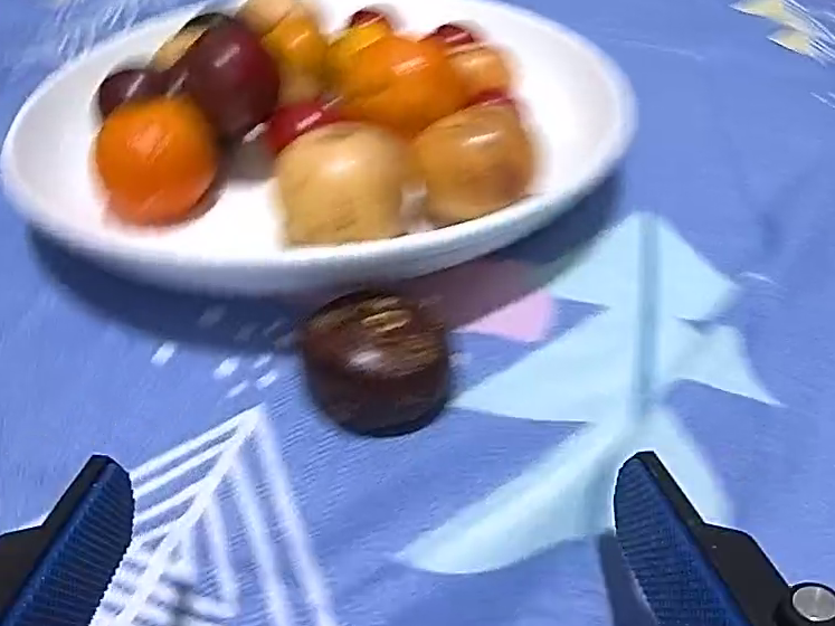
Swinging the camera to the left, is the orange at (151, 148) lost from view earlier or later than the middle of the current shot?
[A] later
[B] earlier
[A]
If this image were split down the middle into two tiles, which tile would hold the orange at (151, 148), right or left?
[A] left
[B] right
[A]
